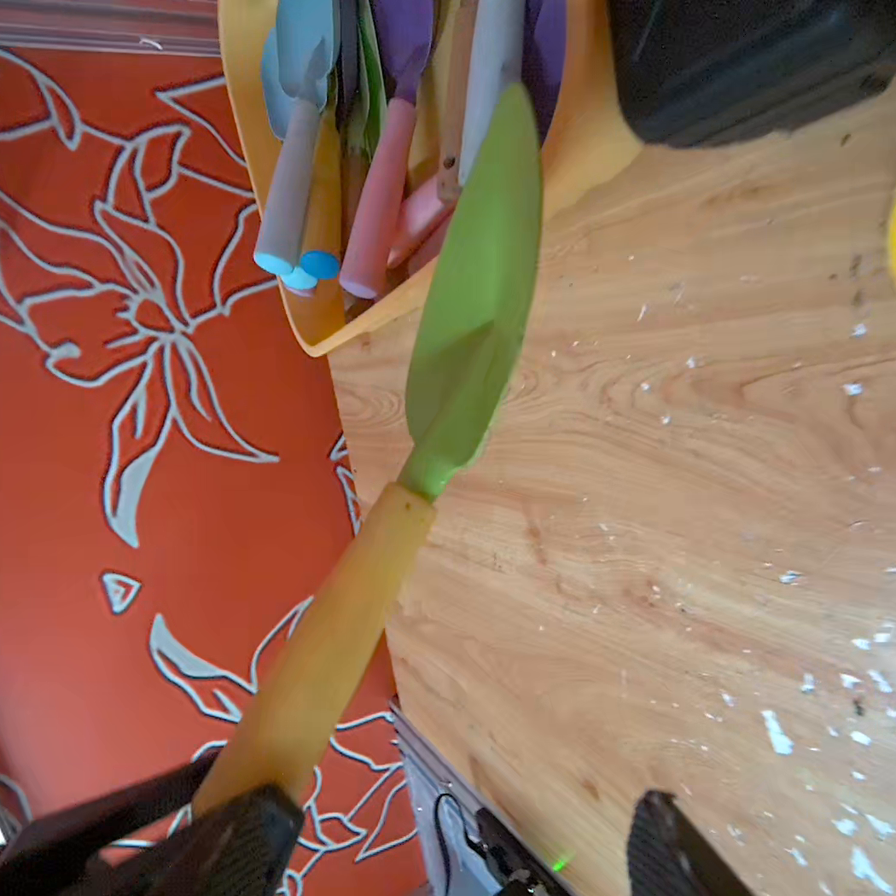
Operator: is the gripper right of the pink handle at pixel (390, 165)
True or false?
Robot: true
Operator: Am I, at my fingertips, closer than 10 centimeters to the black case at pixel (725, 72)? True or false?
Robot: false
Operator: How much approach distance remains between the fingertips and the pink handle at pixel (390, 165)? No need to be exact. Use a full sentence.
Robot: The gripper's remaining advance to be level with the pink handle at pixel (390, 165) is 32 centimeters.
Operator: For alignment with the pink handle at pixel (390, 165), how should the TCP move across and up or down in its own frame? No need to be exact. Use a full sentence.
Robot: To line the gripper up with the pink handle at pixel (390, 165) in its own frame, it should move 4 centimeters to the left and 10 centimeters up.
